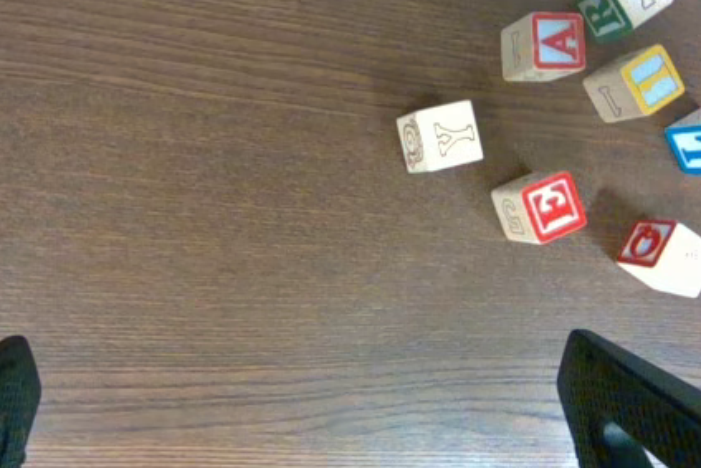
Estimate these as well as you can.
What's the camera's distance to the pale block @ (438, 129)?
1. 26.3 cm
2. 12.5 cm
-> 1. 26.3 cm
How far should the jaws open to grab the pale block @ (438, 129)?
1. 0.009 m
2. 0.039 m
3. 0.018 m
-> 2. 0.039 m
